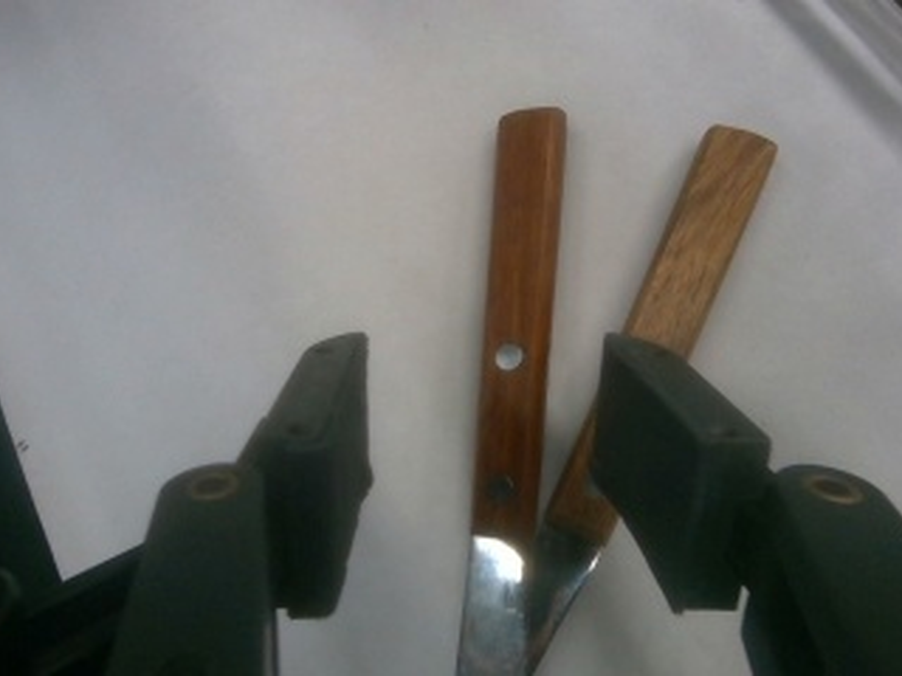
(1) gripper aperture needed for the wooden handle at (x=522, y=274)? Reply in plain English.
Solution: The real width of the wooden handle at (x=522, y=274) is roughly 1.3 cm.
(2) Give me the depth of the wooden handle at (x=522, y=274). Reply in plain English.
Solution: From the lens, the wooden handle at (x=522, y=274) is about 13.4 cm away.
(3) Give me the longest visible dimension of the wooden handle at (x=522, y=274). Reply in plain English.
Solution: End to end, the wooden handle at (x=522, y=274) spans about 9.6 cm.
